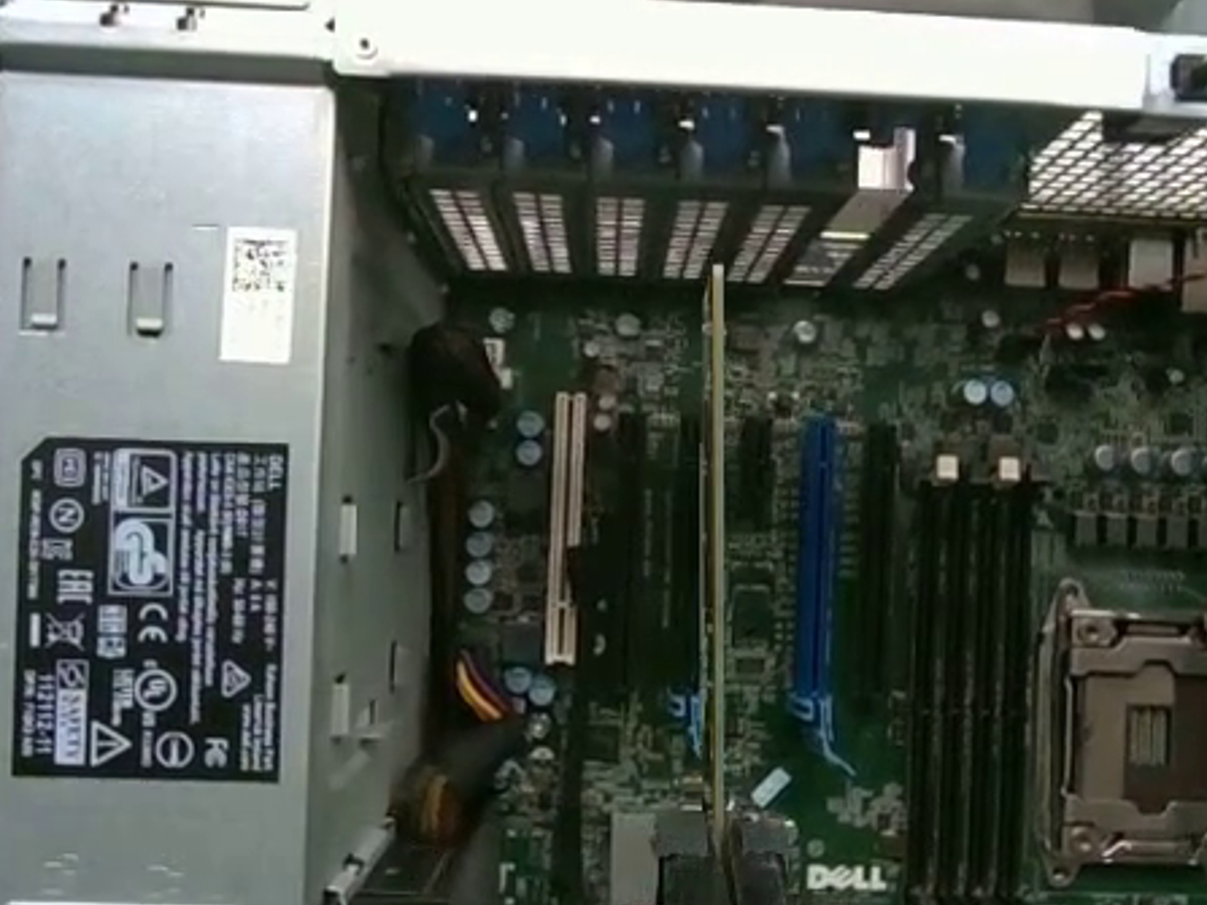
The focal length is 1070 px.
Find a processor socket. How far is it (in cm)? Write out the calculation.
Location: (1148, 701)
Endpoints: (1144, 861), (1148, 616)
Span in the image = sqrt((1148 - 1144)**2 + (861 - 616)**2) = 245 px
Actual span ~ 8.1 cm
Distance = focal length * actual span / span in the image = 1070 * 8.1 / 245 = 35.4 cm
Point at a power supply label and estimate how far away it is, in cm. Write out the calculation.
Location: (152, 601)
Endpoints: (147, 780), (157, 445)
Span in the image = sqrt((157 - 147)**2 + (780 - 445)**2) = 335 px
Actual span ~ 6.3 cm
Distance = focal length * actual span / span in the image = 1070 * 6.3 / 335 = 20.1 cm
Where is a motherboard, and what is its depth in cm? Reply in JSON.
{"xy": [1032, 506], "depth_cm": 35.2}
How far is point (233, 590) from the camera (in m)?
0.20
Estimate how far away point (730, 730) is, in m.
0.35
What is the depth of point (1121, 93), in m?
0.21
